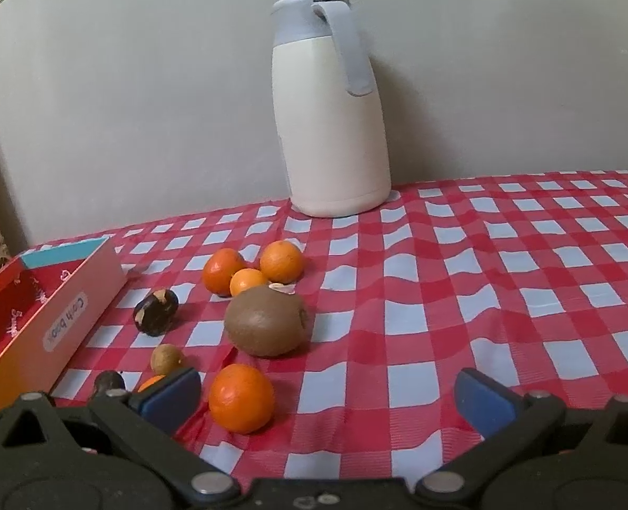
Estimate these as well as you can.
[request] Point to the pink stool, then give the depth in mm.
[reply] I can't tell, because I don't see any pink stool.
[request] which one closer to camera, the spot at pixel (461,93) or the spot at pixel (260,185)?
[reply] The spot at pixel (461,93)
[request] At which pixel can you see the brown kiwi, and how far away, in mm?
[reply] (266,321), 249 mm
[request] Camera distance of the spot at pixel (215,445)? A rough figure will do.
[reply] Roughly 199 mm
[request] How far does the small tan round fruit lie from the point of view of this shot? A rough figure will do.
[reply] Roughly 246 mm
[request] Where in the image do you see the open red box, and how far from the camera (in mm)?
[reply] (29,326), 250 mm
